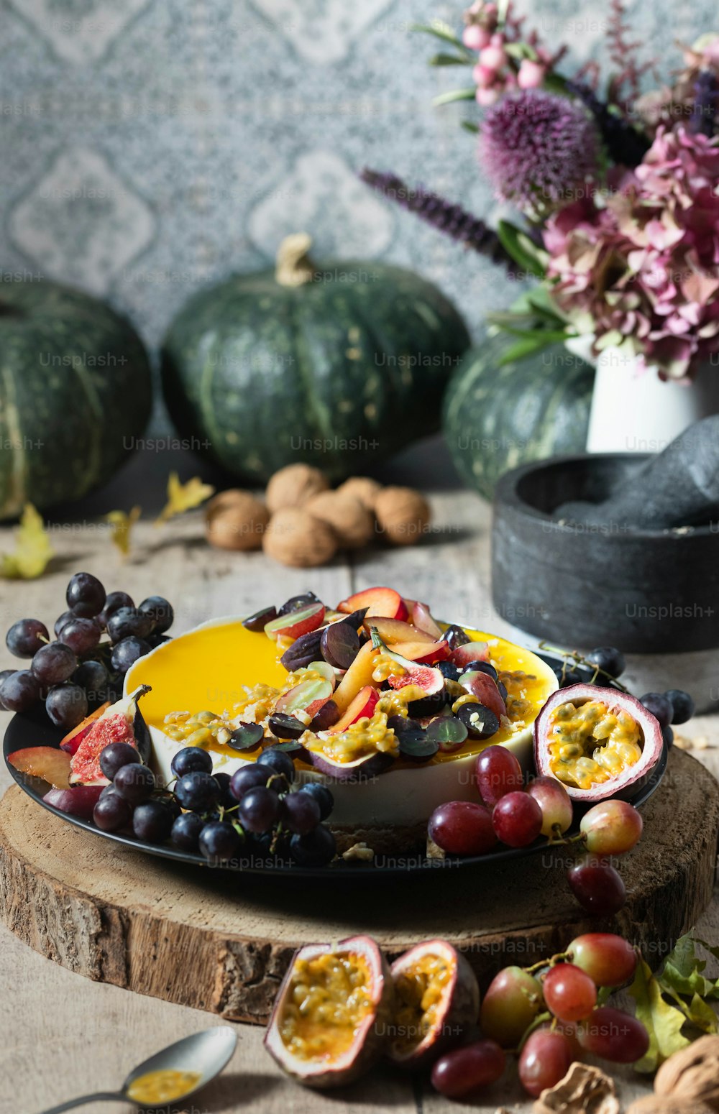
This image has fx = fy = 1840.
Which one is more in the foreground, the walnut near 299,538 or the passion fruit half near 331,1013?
passion fruit half
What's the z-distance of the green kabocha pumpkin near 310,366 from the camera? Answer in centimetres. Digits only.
121.0
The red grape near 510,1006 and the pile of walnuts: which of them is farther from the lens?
pile of walnuts
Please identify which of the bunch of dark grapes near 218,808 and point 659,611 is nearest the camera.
bunch of dark grapes near 218,808
